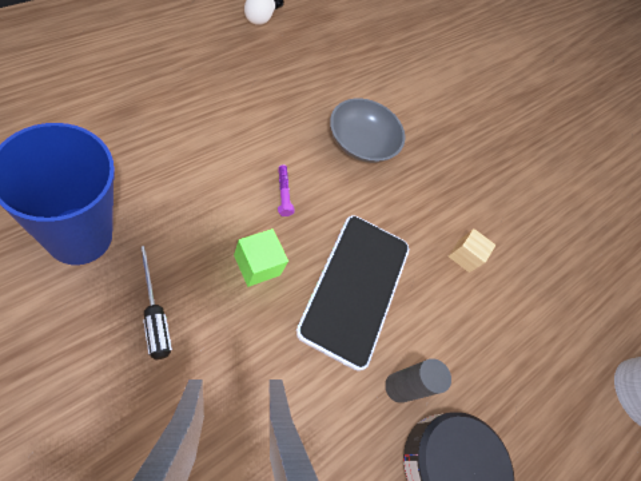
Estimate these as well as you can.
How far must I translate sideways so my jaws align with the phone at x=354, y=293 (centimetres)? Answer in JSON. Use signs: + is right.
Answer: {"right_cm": 10.3}
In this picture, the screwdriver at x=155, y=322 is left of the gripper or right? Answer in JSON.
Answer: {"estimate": "left"}
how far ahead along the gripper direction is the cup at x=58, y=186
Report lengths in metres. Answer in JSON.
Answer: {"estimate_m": 0.248}
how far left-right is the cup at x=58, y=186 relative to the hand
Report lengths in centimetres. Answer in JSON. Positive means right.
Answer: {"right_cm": -17.3}
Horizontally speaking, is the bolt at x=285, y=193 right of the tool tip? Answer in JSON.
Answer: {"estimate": true}
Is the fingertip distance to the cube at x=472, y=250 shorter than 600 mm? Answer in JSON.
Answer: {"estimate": true}
